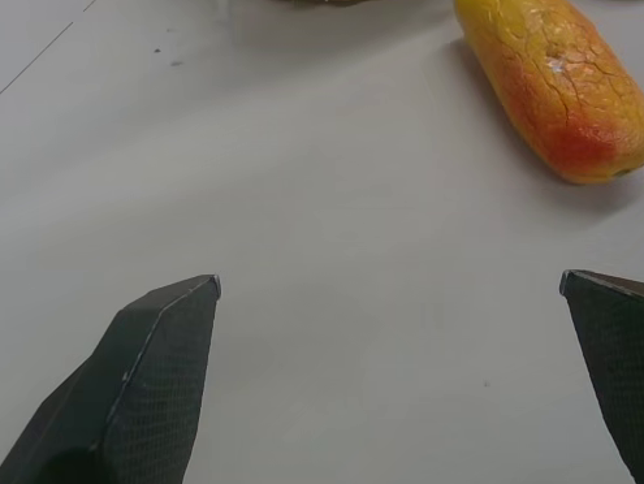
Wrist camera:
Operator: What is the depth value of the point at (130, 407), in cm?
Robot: 6.2 cm
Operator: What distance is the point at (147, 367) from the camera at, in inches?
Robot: 2.6 in
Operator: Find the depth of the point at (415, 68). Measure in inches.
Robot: 9.7 in
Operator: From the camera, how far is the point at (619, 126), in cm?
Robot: 18.6 cm
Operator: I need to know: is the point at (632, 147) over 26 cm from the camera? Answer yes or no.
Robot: no
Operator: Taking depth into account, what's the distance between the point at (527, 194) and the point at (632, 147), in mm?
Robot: 41 mm
